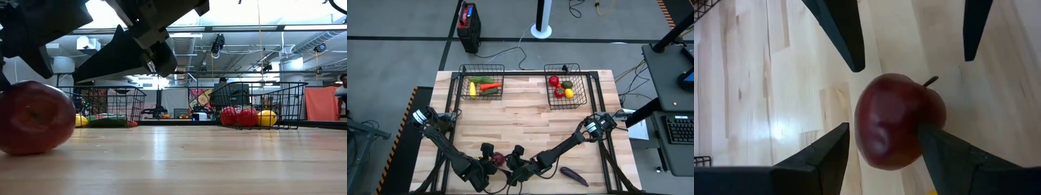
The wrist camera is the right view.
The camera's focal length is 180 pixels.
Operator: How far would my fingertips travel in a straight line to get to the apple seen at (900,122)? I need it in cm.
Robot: 1.1
